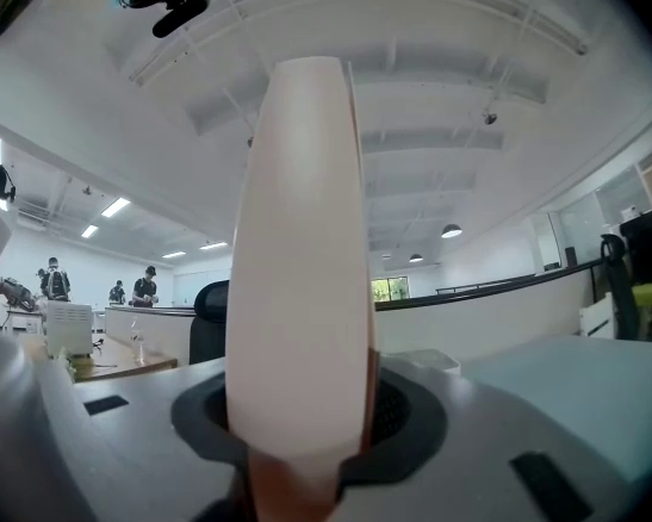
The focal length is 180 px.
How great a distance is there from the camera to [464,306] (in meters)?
0.57

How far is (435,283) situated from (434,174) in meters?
3.51

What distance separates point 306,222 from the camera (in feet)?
0.26

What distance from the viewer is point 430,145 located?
2.77m

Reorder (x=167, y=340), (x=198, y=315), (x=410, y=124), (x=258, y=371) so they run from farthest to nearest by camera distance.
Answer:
(x=410, y=124) > (x=167, y=340) > (x=198, y=315) > (x=258, y=371)

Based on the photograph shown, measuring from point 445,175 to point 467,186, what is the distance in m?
0.78

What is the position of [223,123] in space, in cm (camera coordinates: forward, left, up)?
(205.9, 149.6, 208.8)

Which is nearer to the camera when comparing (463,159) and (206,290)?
(206,290)

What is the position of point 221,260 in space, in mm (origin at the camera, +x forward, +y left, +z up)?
(4884, 3146, 25)

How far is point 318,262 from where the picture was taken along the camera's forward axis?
73 mm

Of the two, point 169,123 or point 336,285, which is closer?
point 336,285

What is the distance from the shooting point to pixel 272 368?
0.204ft

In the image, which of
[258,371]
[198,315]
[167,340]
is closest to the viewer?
[258,371]

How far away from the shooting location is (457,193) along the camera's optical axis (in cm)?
379.9

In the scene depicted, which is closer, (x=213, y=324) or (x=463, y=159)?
(x=213, y=324)

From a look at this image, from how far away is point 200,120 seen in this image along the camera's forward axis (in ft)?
6.28

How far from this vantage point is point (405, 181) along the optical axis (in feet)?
11.93

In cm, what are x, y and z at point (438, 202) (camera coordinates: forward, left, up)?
(412.8, -287.1, 149.9)

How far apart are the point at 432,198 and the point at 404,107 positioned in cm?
246.6

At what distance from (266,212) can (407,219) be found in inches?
214.07

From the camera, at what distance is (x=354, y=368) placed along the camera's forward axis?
63 millimetres

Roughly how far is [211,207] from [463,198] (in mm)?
5652

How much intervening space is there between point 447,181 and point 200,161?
497.2 centimetres
